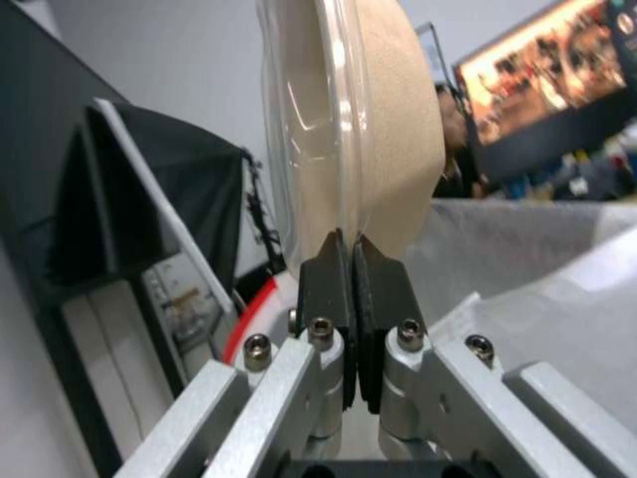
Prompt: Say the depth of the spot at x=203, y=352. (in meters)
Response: 1.156

